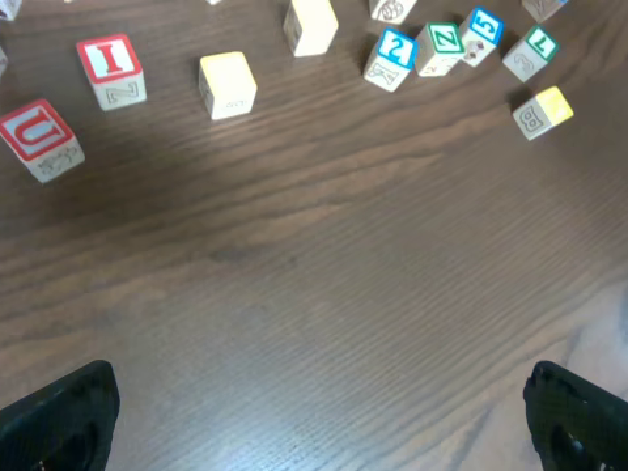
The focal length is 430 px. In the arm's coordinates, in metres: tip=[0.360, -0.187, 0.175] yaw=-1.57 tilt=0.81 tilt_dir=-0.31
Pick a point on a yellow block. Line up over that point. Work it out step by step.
Yellow block: pixel (555, 105)
Spot straight below the gripper: (226, 375)
Error right in the picture ≈ 0.259 m
Error up in the picture ≈ 0.223 m
Picture right, in the arm's axes = (cos(yaw), sin(yaw)) = (cos(-1.57), sin(-1.57)) = (0.001, -1.000)
Picture up, in the arm's axes = (-sin(yaw), cos(yaw)) = (1.000, 0.001)
Move = error right · picture right + error up · picture up = 0.259 · (0.001, -1.000) + 0.223 · (1.000, 0.001) = (0.223, -0.259) m
Goal = tip + move = (0.360, -0.187) + (0.223, -0.259) = (0.583, -0.446) m
Length of the move = √(0.223² + (-0.259)²) = 0.342 m
Lined up already (within 0.02 m)? 0.342 ≥ 0.02, so no
